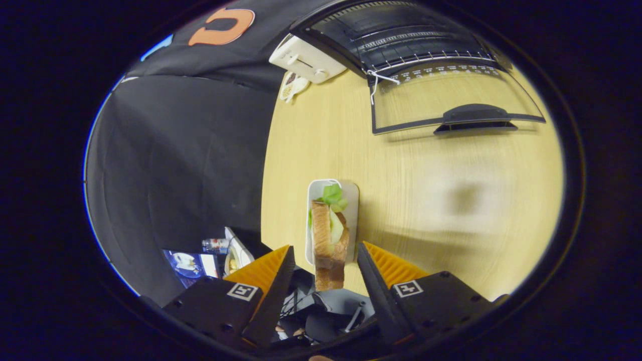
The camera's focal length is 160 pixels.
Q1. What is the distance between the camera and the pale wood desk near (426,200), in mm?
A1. 179 millimeters.

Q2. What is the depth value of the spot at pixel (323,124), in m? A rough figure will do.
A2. 0.33 meters.

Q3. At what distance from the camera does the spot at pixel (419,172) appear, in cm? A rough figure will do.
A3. 19 centimeters.

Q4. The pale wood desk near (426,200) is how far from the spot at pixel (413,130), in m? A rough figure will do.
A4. 0.12 meters.

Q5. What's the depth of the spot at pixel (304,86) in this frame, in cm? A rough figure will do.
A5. 36 centimeters.

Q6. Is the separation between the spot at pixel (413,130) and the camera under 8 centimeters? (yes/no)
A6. No.

